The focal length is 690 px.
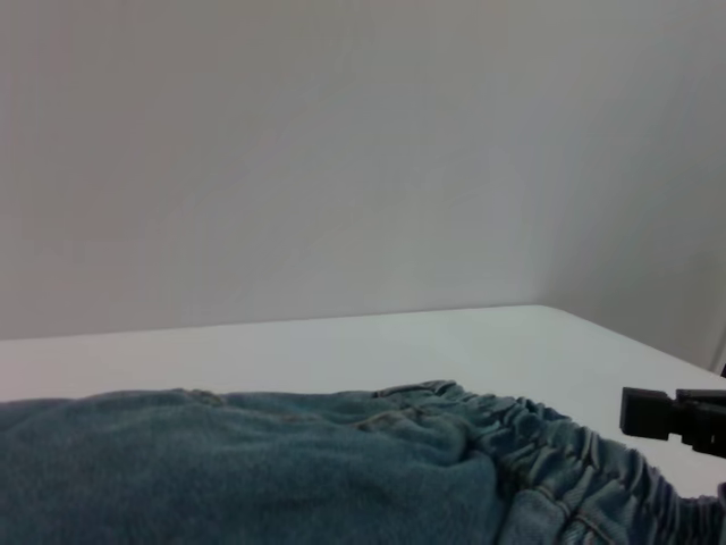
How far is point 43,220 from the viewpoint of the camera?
1.224 ft

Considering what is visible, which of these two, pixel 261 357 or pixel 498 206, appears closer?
pixel 261 357

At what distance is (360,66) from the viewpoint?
468 mm

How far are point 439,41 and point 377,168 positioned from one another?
0.101 m

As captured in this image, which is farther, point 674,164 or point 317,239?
point 674,164

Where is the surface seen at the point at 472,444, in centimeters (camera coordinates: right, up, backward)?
(4.3, -6.2, -25.3)

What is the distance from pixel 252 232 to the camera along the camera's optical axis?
46.5 cm

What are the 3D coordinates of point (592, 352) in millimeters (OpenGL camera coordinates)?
(214, -70, -626)

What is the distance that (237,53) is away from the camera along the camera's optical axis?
16.04 inches

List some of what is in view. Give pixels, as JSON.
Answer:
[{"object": "denim", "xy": [251, 466]}, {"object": "gathered waistband", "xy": [567, 455]}]

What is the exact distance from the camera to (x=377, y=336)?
53.0cm

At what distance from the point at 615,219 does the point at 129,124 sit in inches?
22.45

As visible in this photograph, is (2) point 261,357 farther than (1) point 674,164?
No

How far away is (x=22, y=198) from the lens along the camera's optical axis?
36.2 centimetres

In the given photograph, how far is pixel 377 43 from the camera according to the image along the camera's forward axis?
470 millimetres

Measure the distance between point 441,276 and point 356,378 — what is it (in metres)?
0.202

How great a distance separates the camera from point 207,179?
0.427m

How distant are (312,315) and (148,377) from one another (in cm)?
17.3
